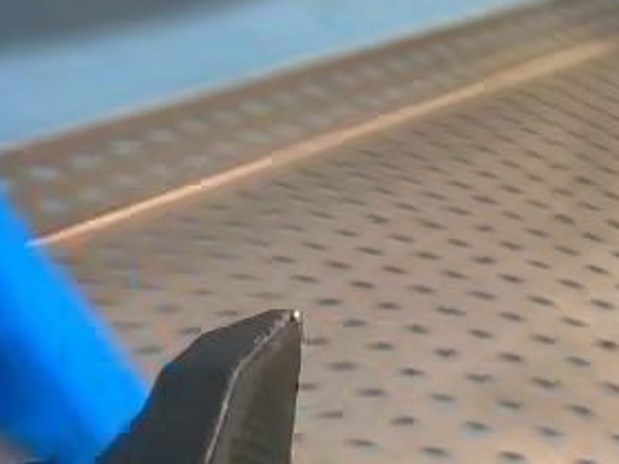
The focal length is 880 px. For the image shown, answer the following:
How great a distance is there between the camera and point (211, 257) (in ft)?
1.06

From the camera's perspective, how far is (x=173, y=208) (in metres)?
0.35

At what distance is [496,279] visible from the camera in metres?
0.31

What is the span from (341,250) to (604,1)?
0.843ft

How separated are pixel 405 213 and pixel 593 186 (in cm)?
8.2

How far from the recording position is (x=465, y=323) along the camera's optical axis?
0.28 metres

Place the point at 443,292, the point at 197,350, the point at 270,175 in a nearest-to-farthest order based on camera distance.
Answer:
the point at 197,350, the point at 443,292, the point at 270,175

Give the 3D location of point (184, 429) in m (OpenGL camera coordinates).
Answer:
(-0.010, -0.017, -0.076)

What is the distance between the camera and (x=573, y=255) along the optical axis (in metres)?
0.32

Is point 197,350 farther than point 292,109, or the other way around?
point 292,109

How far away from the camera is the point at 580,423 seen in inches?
9.68

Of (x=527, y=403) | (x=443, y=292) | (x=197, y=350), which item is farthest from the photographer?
(x=443, y=292)

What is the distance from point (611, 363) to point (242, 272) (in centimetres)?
13.2

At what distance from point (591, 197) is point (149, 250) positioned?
177 mm

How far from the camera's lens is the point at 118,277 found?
1.035 feet

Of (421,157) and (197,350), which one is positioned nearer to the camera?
(197,350)

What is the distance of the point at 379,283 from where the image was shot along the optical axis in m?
0.31

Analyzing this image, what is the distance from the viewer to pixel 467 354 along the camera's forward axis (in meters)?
0.27

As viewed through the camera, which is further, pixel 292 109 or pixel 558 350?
pixel 292 109

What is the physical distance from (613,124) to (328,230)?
15.9cm

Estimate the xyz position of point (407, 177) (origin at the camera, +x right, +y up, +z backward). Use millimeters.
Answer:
(43, 23, -367)

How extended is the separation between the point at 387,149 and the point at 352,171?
25 mm

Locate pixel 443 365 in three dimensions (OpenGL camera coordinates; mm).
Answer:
(43, -42, -270)
